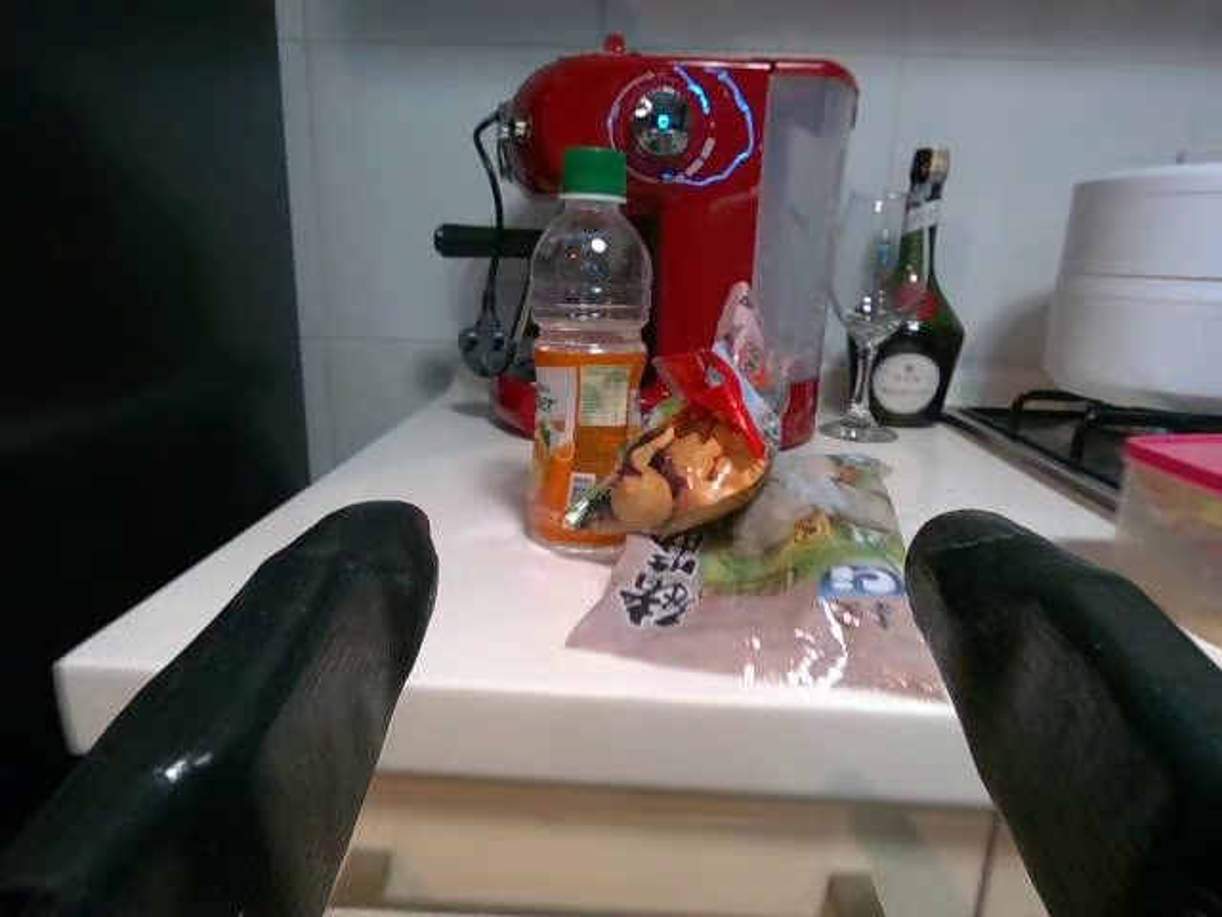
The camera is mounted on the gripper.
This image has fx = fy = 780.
Operator: From the camera's view, to reach the red coffee machine located at (732, 142), which way must the white cooker located at (1135, 323) travel horizontally?
Robot: Left.
Operator: In the robot's view, is the round label located at (905, 381) narrower than 10 cm? Reply YES or NO.
Robot: YES.
Operator: If the robot picked up the white cooker located at (1135, 323), which horizontal direction would it need to carry it to reach the round label located at (905, 381)?
Robot: Left.
Operator: Where is the red coffee machine located at (732, 142) vertically in the frame compared to the white cooker located at (1135, 323), up or down?
Robot: Up.
Operator: Measured from the red coffee machine located at (732, 142), is the round label located at (905, 381) up or down in the camera frame?
Robot: Down.
